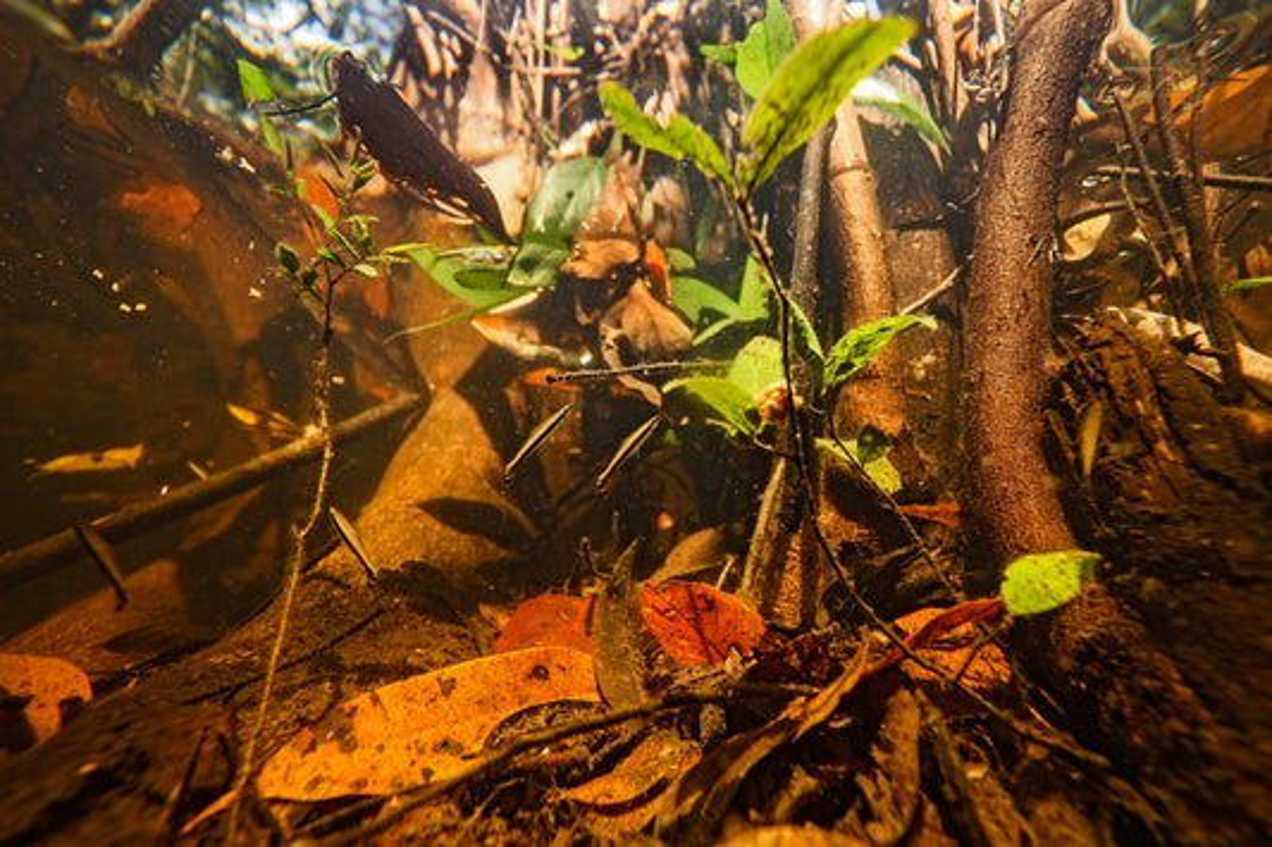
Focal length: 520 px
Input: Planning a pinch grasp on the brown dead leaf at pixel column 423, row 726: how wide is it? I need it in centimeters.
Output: 3.5 cm
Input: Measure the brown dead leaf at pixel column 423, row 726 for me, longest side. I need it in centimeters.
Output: 11.8 cm
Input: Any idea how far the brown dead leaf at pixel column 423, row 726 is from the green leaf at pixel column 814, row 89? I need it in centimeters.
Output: 21.4 cm
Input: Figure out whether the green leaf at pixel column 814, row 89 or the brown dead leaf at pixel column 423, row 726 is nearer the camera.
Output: the green leaf
